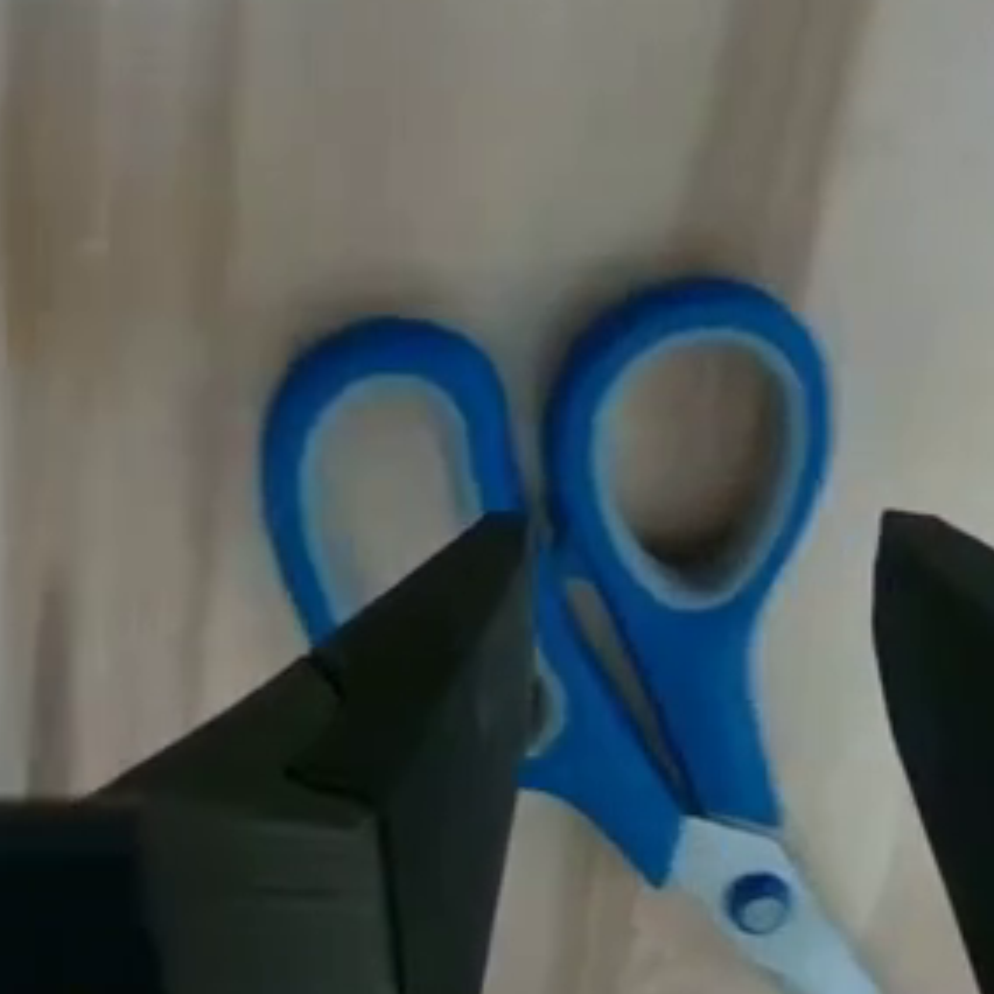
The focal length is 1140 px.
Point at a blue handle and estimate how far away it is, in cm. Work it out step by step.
Position in the image: (687, 624)
Opposite edges: (556, 527), (785, 558)
Apparent span = sqrt((785 - 556)^2 + (558 - 527)^2) = 231 px
Actual span ≈ 3.3 cm
Distance = focal length * actual span / apparent span = 1140 * 3.3 / 231 = 16.3 cm
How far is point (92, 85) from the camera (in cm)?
12.6
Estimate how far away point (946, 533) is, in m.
0.10
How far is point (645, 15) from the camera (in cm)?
13.6
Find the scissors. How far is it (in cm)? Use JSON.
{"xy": [687, 824], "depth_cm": 16.6}
